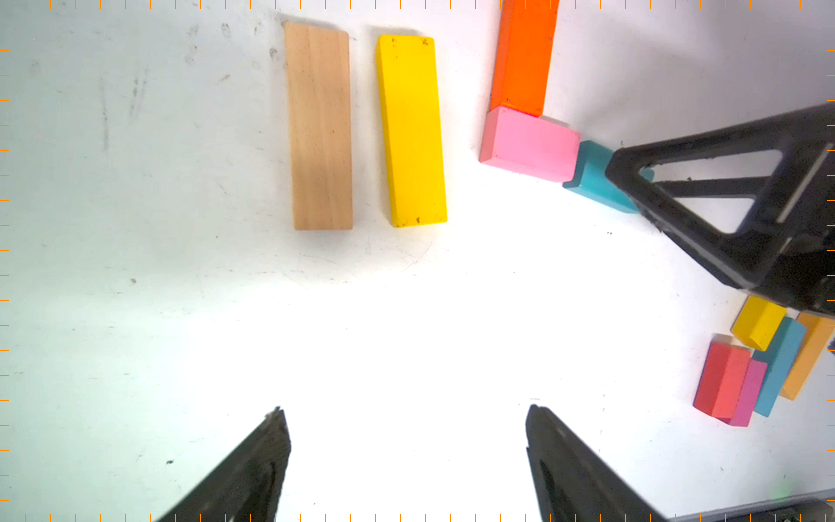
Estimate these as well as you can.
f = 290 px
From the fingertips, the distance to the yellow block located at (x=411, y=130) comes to 12.7 centimeters.
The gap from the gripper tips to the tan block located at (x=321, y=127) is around 12.9 centimeters.
